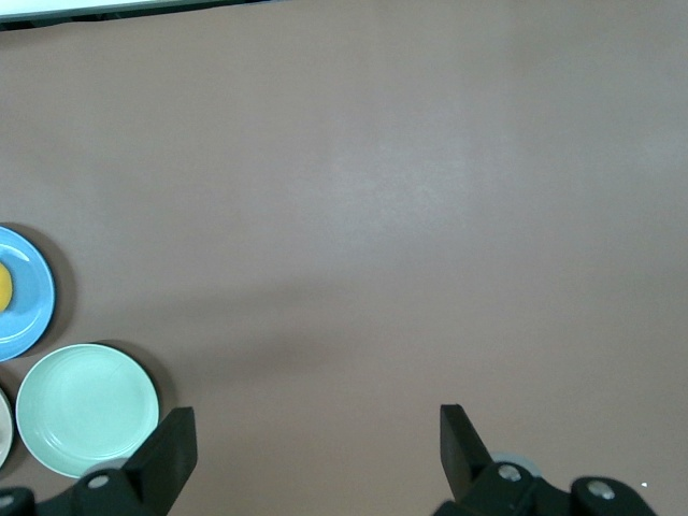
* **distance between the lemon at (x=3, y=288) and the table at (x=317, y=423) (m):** 0.485
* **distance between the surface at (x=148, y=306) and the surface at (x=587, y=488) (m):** 0.617
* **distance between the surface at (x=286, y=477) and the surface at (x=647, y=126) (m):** 0.757
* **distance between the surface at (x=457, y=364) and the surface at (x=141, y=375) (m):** 0.464
